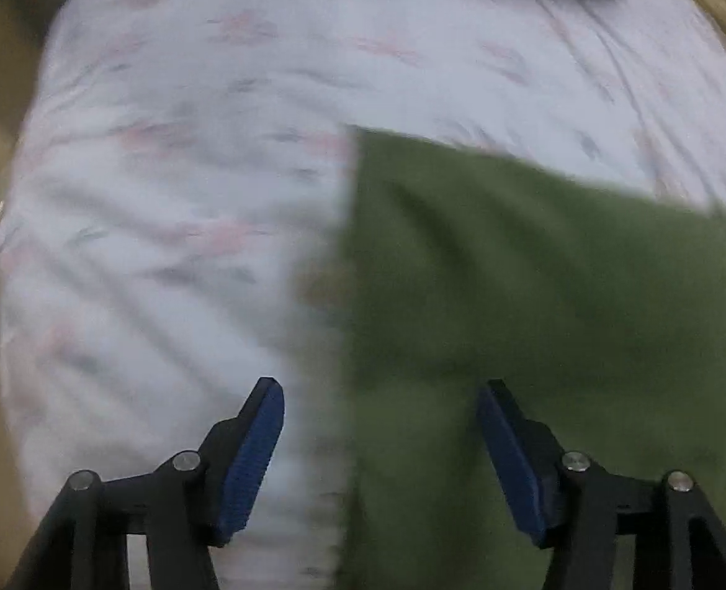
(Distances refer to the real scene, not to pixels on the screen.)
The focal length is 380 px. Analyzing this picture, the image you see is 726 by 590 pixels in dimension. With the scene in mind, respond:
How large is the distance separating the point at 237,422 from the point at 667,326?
0.161 m

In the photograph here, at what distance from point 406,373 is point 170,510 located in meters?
0.086

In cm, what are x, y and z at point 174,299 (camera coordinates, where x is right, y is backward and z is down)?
(-8.0, -14.9, 0.2)

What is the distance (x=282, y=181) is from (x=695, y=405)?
21.9 centimetres

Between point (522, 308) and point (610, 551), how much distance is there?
9.0cm

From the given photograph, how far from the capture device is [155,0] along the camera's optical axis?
0.198 meters

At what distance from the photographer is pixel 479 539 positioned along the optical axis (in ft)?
0.361

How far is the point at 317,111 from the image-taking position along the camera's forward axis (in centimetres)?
18.6

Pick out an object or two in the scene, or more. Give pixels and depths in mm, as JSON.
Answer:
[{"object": "flowered bedsheet", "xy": [179, 151], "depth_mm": 170}, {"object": "green pants", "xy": [551, 325], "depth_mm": 124}]

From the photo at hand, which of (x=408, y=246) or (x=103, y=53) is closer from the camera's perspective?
(x=408, y=246)

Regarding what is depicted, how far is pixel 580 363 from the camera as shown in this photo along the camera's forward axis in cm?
12.4

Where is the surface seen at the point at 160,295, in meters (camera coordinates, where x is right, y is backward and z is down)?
(-0.087, -0.148, 0.001)

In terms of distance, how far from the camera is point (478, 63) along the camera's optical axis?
0.697ft

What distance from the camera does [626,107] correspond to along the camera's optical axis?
0.220m

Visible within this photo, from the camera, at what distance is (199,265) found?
15.4 cm

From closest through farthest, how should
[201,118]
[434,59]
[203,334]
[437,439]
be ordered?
[437,439] → [203,334] → [201,118] → [434,59]

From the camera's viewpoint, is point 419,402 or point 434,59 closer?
point 419,402

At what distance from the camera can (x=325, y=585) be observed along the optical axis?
124 millimetres
